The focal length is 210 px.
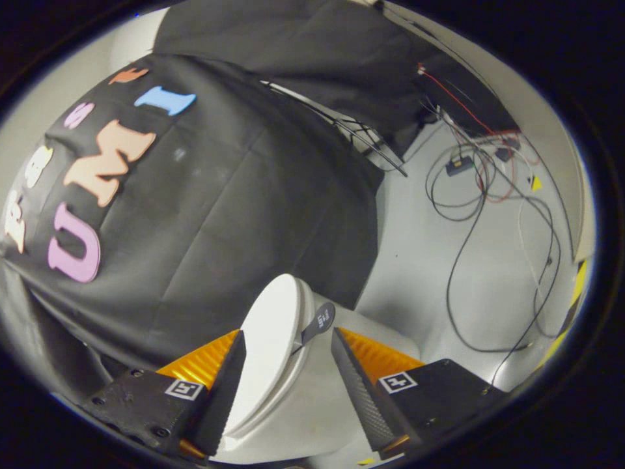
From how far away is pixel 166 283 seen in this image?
517 millimetres

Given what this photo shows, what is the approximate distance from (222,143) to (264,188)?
0.804 feet

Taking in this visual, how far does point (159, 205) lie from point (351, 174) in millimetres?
695

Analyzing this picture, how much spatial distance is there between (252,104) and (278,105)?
110 mm

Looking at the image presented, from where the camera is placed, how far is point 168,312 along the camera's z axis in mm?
511

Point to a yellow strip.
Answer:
(576, 293)

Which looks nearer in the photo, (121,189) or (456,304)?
(456,304)

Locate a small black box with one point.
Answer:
(459,166)

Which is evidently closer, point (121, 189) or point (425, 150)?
point (121, 189)

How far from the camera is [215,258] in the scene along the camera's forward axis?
0.57 metres

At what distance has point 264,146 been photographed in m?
0.64

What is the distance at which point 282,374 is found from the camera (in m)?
0.16

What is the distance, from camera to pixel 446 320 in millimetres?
318

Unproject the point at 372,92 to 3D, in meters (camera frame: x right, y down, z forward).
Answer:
(0.290, -0.717, 0.688)

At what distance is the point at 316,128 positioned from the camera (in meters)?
0.74

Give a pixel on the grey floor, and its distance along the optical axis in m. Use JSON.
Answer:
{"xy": [420, 260], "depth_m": 0.515}

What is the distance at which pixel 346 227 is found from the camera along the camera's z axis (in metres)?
0.71

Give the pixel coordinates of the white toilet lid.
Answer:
[268, 338]

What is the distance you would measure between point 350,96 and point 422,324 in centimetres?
98.8

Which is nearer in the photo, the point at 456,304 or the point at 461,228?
the point at 456,304

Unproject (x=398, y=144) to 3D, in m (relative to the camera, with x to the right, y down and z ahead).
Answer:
(0.445, -0.520, 0.906)
